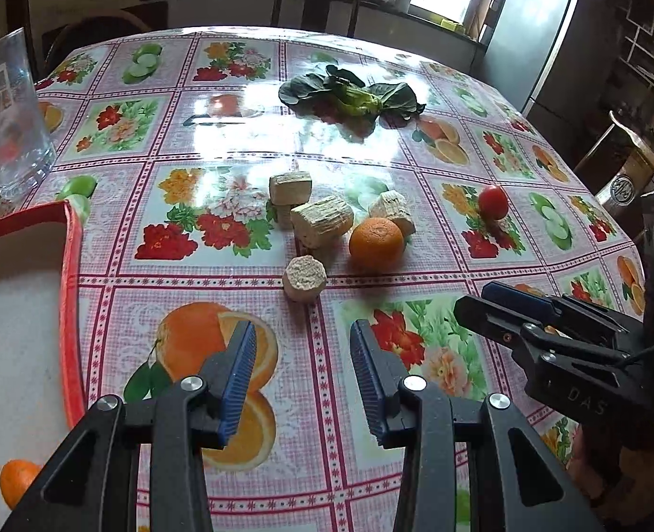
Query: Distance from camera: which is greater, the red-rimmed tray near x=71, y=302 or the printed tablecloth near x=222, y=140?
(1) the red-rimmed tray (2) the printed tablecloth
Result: 2
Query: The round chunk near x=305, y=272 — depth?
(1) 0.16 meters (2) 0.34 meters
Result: 1
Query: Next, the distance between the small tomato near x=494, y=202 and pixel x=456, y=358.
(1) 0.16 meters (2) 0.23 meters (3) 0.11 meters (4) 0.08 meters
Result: 1
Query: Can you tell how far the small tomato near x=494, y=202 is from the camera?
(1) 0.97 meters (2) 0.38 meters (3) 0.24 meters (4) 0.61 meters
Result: 3
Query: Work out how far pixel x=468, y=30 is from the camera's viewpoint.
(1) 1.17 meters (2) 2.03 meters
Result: 1
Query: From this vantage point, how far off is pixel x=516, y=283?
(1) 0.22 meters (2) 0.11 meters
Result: 1
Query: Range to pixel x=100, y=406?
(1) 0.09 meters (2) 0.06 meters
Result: 2
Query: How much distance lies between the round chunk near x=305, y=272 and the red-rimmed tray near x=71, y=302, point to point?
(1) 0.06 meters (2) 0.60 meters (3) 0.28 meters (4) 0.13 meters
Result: 4
